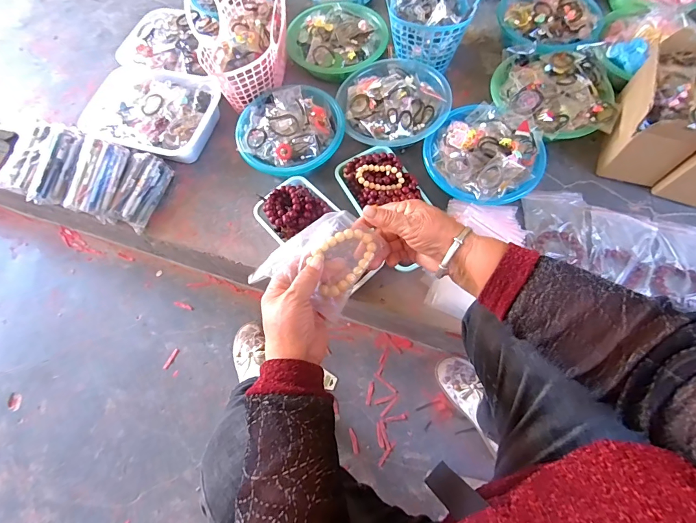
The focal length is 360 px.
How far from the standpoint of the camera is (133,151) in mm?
769

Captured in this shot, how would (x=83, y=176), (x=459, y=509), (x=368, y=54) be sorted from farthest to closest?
(x=368, y=54)
(x=83, y=176)
(x=459, y=509)

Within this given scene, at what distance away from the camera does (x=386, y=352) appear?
0.84 m

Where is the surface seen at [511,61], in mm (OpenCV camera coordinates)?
(353, -432, 789)

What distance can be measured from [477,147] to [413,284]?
11.39 inches

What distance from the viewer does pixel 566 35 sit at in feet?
2.62

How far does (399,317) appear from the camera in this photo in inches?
27.30

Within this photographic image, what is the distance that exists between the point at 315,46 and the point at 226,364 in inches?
30.16

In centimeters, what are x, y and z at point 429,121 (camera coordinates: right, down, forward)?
(17.1, -29.5, 76.3)

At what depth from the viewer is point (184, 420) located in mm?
805

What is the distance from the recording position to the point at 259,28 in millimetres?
782

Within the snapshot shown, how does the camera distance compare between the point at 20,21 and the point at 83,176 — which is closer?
the point at 83,176

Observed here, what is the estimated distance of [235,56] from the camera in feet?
2.45

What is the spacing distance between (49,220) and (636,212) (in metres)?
1.41

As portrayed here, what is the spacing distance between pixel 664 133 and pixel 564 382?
0.53 metres

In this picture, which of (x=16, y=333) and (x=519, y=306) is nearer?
(x=519, y=306)

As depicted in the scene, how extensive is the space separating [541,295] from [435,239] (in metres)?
0.11

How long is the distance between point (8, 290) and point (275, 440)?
104.1 cm

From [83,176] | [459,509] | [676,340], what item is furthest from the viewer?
[83,176]

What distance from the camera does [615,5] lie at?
0.90 metres

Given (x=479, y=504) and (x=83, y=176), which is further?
(x=83, y=176)

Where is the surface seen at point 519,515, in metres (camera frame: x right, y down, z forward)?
(0.123, 0.183, 0.264)

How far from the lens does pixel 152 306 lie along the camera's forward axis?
902 millimetres
